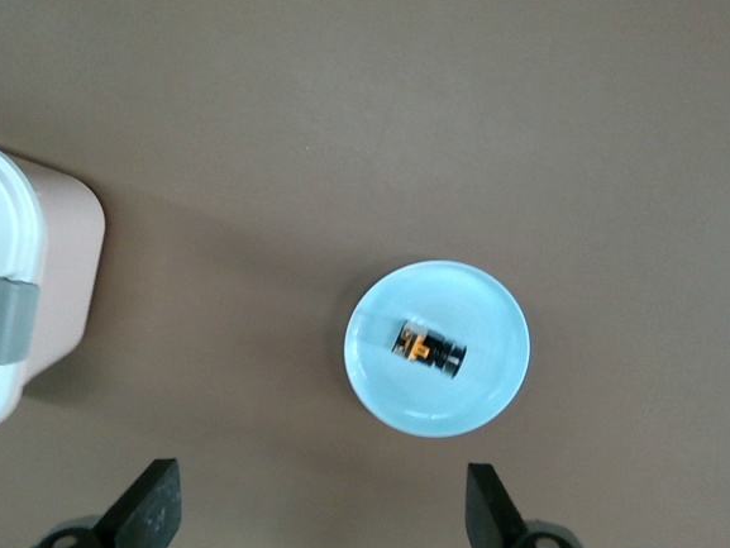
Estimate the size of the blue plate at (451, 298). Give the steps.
Real size ≈ 18.4 cm
Opposite edges: (344, 348), (529, 348)
Size in the image = 529 - 344 = 185 px
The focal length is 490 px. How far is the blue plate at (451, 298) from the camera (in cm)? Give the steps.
Distance from the camera = focal length * real size / size in the image = 490 * 18.4 / 185 = 48.7 cm
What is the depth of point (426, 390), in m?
0.512
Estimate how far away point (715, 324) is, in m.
0.487
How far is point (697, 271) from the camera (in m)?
0.477
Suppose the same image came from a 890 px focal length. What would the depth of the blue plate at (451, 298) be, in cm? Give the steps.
Distance from the camera = focal length * real size / size in the image = 890 * 18.4 / 185 = 88.5 cm
